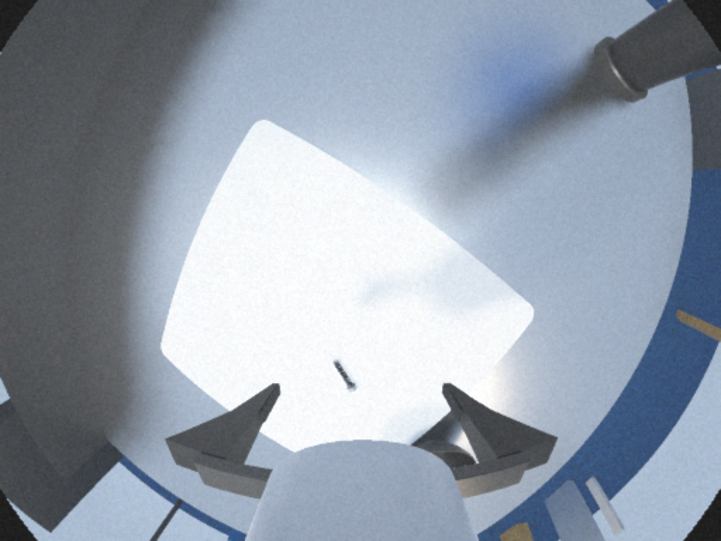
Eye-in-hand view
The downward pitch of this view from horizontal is 78 deg.
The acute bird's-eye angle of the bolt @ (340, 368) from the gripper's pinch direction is 63 deg.
